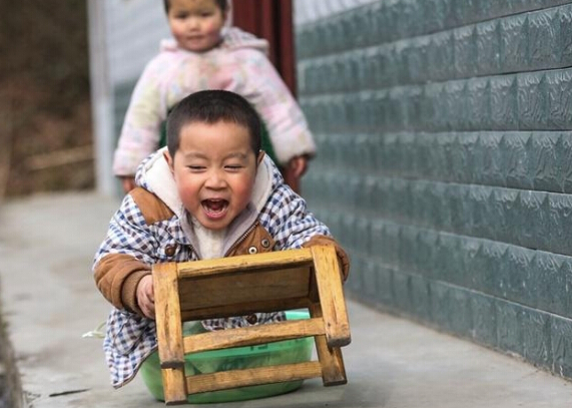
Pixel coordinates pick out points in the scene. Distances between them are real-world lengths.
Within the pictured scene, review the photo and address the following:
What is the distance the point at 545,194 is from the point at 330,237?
82 cm

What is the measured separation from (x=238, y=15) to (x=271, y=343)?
4.45 m

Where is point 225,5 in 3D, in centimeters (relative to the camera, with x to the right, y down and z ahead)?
(-25, -83, 517)

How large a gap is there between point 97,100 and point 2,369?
890 centimetres

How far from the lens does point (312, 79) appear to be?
678 cm

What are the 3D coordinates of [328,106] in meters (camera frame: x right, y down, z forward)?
(0.22, -0.51, 6.55)

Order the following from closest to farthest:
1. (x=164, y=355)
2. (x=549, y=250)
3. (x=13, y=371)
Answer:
(x=164, y=355), (x=549, y=250), (x=13, y=371)

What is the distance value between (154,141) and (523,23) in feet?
5.61

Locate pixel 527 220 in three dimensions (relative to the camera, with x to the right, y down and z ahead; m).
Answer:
(0.85, 0.06, 4.37)

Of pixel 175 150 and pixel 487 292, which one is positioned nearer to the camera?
pixel 175 150

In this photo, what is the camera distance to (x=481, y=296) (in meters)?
4.80

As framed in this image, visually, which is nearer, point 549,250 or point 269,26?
point 549,250

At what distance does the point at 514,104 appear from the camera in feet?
14.5

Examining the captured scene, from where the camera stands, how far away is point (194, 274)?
3.55 m

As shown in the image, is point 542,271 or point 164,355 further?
point 542,271

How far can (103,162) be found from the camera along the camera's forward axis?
48.0 ft

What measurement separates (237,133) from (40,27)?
16.2 m

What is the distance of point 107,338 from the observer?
13.2 feet

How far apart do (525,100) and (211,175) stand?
124cm

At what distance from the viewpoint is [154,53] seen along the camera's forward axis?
10.7 metres

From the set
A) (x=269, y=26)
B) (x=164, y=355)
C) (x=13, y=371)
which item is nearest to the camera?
(x=164, y=355)

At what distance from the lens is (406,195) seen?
5.56 metres

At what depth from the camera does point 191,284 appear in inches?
143
